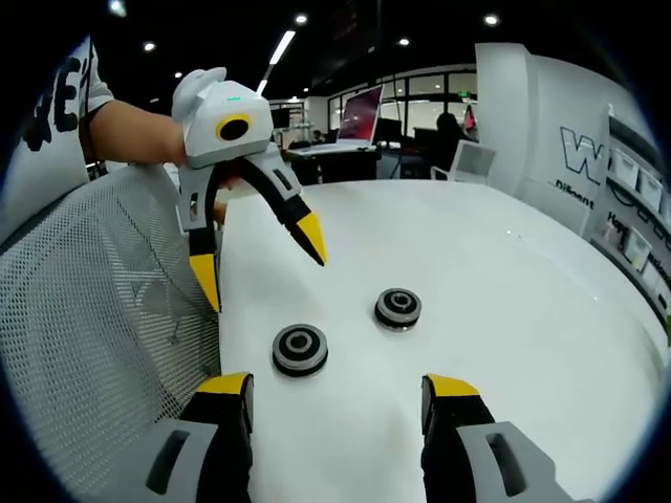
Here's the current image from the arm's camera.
[request] What distance is the spot at [331, 115] from the camera at? (Unit: millimeters)
[reply] 4321
[request] what's the real distance the spot at [397, 336] to the spot at [423, 260]
(Unit: millimeters)
[reply] 140
[request] Say the depth of the spot at [196, 168]. (Unit: millimeters)
[reply] 147
[request] Measure the straight-line distance from the spot at [320, 420] to the spot at [196, 168]. (Unit: millimeters)
[reply] 219
